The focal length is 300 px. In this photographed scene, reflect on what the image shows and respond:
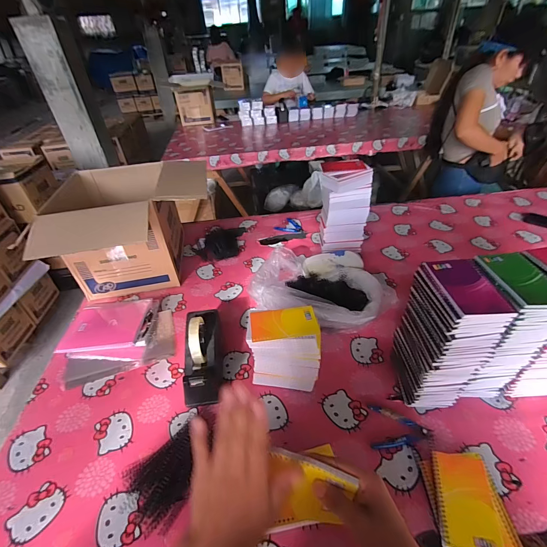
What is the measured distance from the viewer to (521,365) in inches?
22.49

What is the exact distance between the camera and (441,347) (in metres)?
0.505

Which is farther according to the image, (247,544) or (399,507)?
(399,507)

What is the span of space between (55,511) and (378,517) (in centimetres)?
55.9

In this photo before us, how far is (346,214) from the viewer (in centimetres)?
97.9

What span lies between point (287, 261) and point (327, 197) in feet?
0.783

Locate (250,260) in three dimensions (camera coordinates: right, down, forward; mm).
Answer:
(-82, -46, 1066)

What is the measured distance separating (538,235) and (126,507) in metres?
1.456

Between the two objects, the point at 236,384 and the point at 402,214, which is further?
the point at 402,214

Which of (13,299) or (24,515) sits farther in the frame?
(13,299)

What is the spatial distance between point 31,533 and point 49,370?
34.7cm

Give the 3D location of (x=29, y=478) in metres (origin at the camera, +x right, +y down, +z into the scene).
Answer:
(-0.460, 0.386, 0.571)

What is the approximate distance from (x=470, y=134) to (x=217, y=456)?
5.315 ft

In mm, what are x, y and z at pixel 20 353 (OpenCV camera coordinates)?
(-1620, 515, 1941)

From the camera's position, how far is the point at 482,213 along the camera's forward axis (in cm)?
126.1

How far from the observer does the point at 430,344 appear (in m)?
0.540

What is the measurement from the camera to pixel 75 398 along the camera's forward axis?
691mm

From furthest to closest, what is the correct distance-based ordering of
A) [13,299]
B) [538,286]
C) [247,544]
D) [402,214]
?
[13,299]
[402,214]
[538,286]
[247,544]

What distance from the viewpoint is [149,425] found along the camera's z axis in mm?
632

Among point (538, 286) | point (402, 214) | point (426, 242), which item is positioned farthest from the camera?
point (402, 214)

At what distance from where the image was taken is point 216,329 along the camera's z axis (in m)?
0.728

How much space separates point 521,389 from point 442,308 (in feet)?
1.073

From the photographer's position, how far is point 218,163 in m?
2.084
